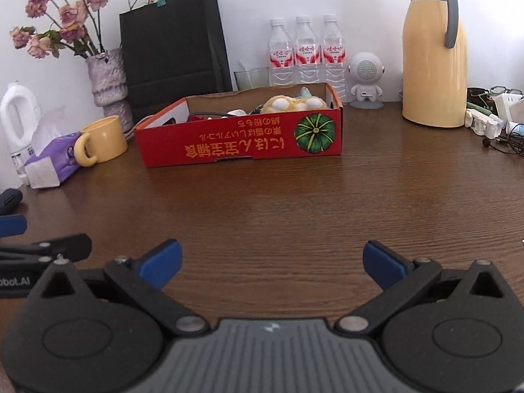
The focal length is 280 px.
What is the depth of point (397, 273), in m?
0.092
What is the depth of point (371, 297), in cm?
18.0
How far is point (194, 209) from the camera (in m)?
0.314
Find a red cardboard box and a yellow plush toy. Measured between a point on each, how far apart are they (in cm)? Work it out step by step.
Red cardboard box: pixel (234, 142), depth ≈ 40.0 cm
Yellow plush toy: pixel (294, 103), depth ≈ 41.3 cm
Difference across the image ≈ 10.7 cm
Depth difference = 41.3 - 40.0 = 1.3 cm
Distance = sqrt(difference across the image^2 + depth difference^2) = sqrt(10.7^2 + 1.3^2) = 10.8 cm
